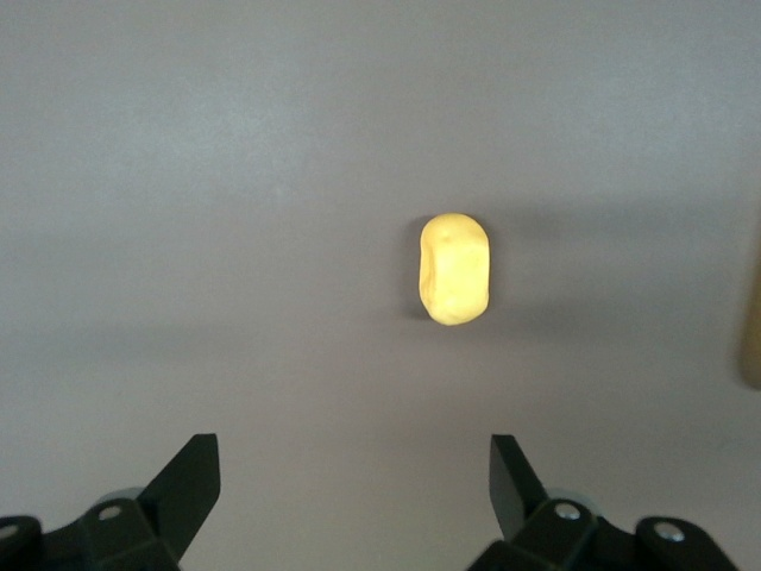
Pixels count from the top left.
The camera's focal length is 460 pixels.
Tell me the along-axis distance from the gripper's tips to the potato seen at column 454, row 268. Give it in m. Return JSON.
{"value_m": 0.211}
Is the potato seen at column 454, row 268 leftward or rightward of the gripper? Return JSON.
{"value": "right"}
